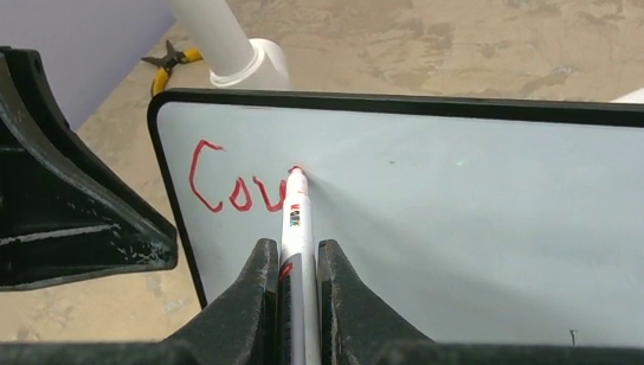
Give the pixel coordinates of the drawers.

I can't spot any drawers.

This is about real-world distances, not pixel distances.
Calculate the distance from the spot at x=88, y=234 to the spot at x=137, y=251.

Somewhere around 24mm.

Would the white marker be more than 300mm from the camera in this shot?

nope

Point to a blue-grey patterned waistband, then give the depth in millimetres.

I don't see the blue-grey patterned waistband anywhere in the frame.

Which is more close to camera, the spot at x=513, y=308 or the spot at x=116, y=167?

Going with the spot at x=513, y=308.

